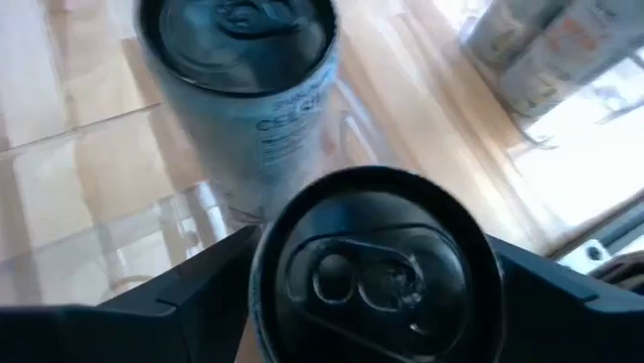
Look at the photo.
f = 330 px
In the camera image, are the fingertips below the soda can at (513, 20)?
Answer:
Yes.
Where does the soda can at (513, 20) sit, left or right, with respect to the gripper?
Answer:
Right, as far as I can tell.
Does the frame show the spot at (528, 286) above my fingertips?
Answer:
No.
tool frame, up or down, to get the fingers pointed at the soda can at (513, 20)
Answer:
It's up.
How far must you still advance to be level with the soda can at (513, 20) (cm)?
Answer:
Approximately 20.6 cm.
